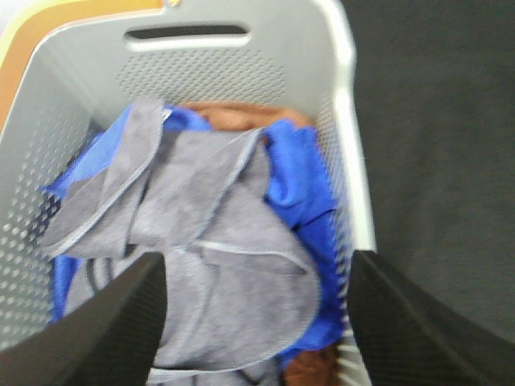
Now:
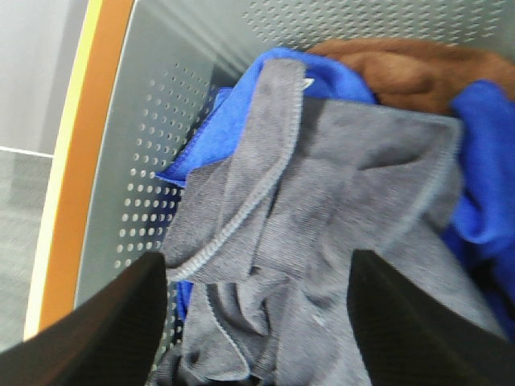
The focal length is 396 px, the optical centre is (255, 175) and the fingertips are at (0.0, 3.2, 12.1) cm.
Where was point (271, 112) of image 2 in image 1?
[140, 131]
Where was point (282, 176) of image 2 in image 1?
[150, 175]
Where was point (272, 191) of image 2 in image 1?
[142, 184]
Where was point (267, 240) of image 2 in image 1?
[140, 219]
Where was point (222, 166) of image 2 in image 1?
[100, 172]
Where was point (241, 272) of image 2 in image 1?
[118, 244]
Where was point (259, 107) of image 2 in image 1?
[131, 129]
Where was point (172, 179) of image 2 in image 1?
[54, 191]
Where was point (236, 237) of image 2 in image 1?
[112, 217]
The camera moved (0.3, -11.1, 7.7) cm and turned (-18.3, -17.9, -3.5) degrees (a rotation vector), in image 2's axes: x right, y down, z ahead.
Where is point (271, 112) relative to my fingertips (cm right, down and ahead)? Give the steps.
Same point in image 1: (140, 131)
Lens distortion: small
Without the rotation = (140, 131) rotated by (18.3, 17.9, 3.5) degrees = (270, -6)
Disparity in y = -6 - 112 = -118 px
Pixels from centre = -6 - 175 = -181 px
Depth = (focal length · move down - pixels from centre · move ahead) / disparity = (396 · (-11.1) - (-181) · 7.7) / (-118) = (-4395.6 - (-1393.7)) / (-118) = -3001.9 / (-118) = 25.4 cm
Right of the camera = (x - centre x) · depth / focal length = (271 - 255) · 25.4 / 396 = 1.0 cm
Down from the camera = (y - centre y) · depth / focal length = (112 - 175) · 25.4 / 396 = -4.0 cm
From the fingertips = (right, down, depth) - fingertips = (1.0, -4.0, 25.4) - (0.0, 3.2, 12.1) = (1.0, -7.2, 13.3) cm
If I closed now, would that point be between the fingertips? no
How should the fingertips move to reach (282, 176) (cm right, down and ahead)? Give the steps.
Same point in image 1: (150, 175)
Lens distortion: small
Without the rotation = (150, 175) rotated by (18.3, 17.9, 3.5) degrees = (279, 42)
Disparity in y = 42 - 176 = -134 px
Pixels from centre = 42 - 175 = -133 px
Depth = (focal length · move down - pixels from centre · move ahead) / disparity = (396 · (-11.1) - (-133) · 7.7) / (-134) = (-4395.6 - (-1024.1)) / (-134) = -3371.5 / (-134) = 25.2 cm
Right of the camera = (x - centre x) · depth / focal length = (282 - 255) · 25.2 / 396 = 1.7 cm
Down from the camera = (y - centre y) · depth / focal length = (176 - 175) · 25.2 / 396 = 0.1 cm
From the fingertips = (right, down, depth) - fingertips = (1.7, 0.1, 25.2) - (0.0, 3.2, 12.1) = (1.7, -3.1, 13.1) cm
If I closed now, would that point be between the fingertips? no
